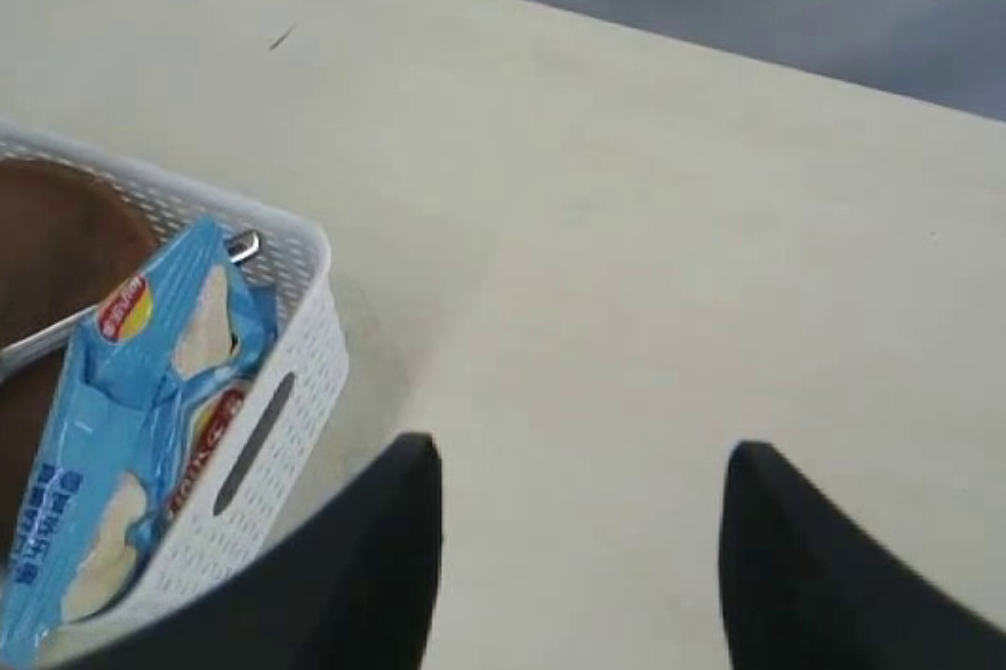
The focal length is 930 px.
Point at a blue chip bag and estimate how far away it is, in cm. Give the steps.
Position in the image: (151, 391)
Endpoints: (52, 411), (191, 490)
Span in the image = √((191 − 52)² + (490 − 411)²) = 160 px
Real span ≈ 4.9 cm
Distance from the camera = focal length × real span ÷ span in the image = 930 × 4.9 ÷ 160 = 28.5 cm
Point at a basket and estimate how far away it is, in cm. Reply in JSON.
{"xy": [217, 533], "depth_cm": 31.0}
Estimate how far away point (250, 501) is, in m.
0.334
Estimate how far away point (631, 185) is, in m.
0.450
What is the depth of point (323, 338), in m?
0.356
